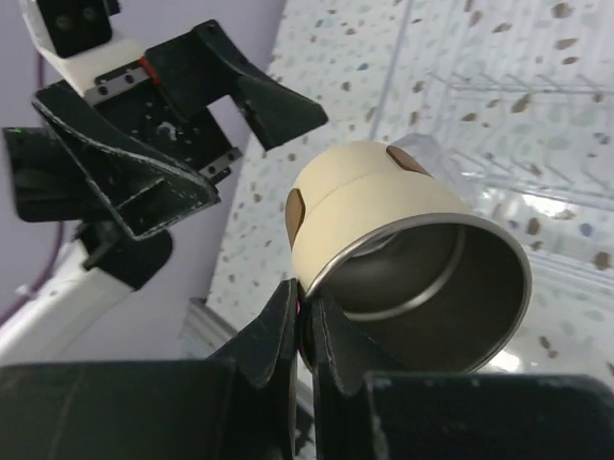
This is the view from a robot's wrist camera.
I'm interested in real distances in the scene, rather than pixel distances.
Euclidean point (119, 48)–point (522, 354): 18.2 inches
point (407, 256) depth (from camera): 7.1 inches
depth to point (119, 48): 11.1 inches
point (496, 291) / point (407, 256) distance: 1.6 inches
